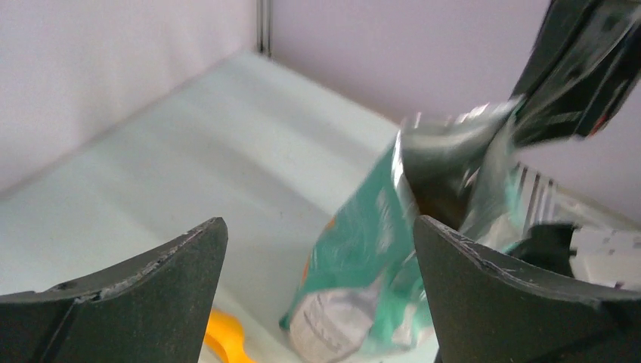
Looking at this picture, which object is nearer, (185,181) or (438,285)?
(438,285)

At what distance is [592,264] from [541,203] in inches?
11.97

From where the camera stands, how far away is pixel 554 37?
232mm

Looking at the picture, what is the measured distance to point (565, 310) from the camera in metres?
0.057

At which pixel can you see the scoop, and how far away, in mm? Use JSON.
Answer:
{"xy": [224, 342], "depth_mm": 400}

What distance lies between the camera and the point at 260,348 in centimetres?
45.2

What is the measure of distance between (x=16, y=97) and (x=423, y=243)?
61.9 cm

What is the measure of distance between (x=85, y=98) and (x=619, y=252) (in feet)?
2.737

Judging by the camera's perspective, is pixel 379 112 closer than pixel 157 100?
No

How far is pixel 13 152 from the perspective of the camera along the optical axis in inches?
20.02

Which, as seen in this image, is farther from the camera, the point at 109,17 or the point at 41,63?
the point at 109,17

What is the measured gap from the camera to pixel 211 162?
629 millimetres

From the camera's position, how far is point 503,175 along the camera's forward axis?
0.221 meters

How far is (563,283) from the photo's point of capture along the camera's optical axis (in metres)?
0.074

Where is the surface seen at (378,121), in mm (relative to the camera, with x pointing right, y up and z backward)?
(132, 143, -772)

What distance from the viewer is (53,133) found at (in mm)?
546

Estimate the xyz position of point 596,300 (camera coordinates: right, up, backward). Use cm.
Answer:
(4.3, -1.9, -5.1)

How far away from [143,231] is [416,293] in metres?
0.457

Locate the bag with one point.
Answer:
[361,253]
